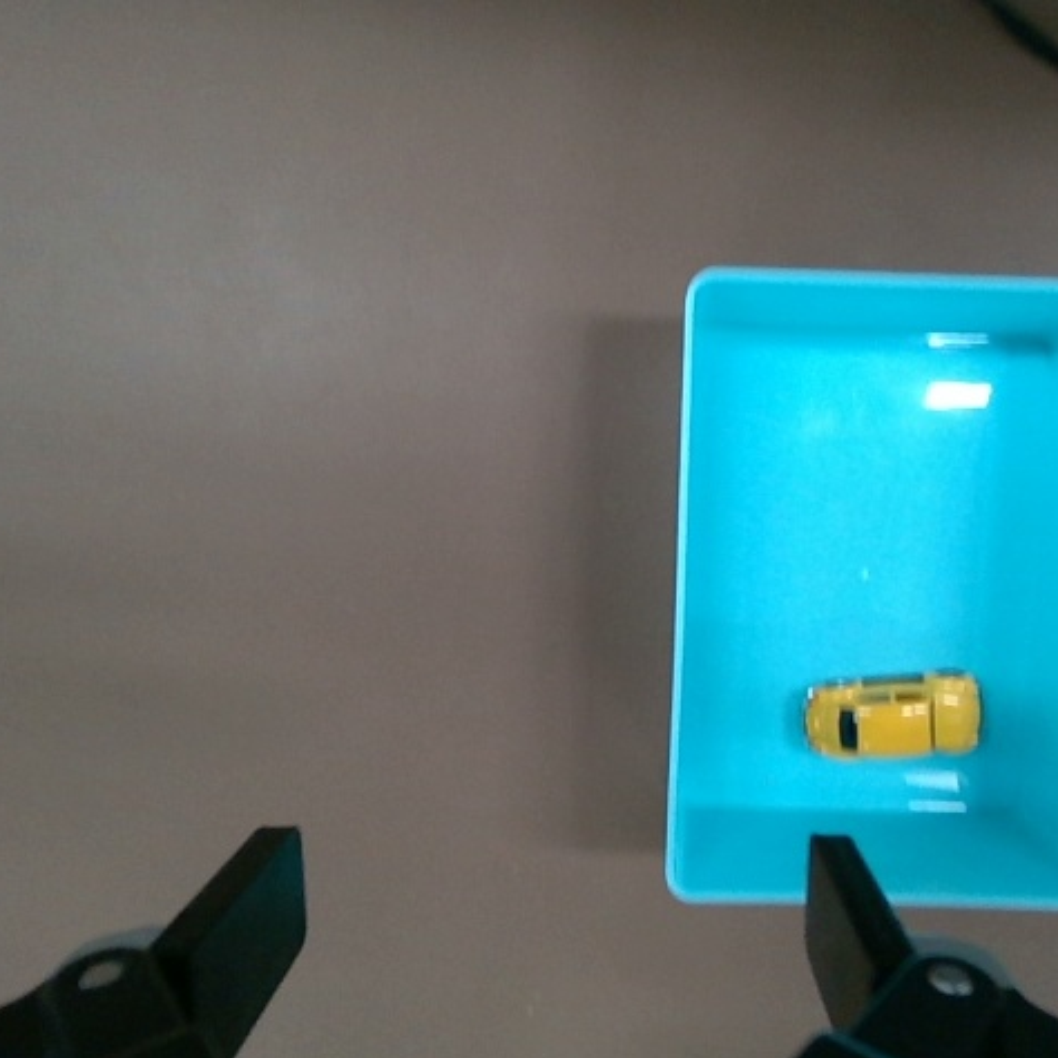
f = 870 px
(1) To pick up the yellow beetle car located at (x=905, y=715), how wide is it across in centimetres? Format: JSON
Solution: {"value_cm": 4.6}
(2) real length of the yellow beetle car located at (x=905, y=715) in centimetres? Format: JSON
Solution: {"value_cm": 10.5}
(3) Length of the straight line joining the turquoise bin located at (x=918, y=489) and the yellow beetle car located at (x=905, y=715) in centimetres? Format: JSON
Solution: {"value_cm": 13.7}
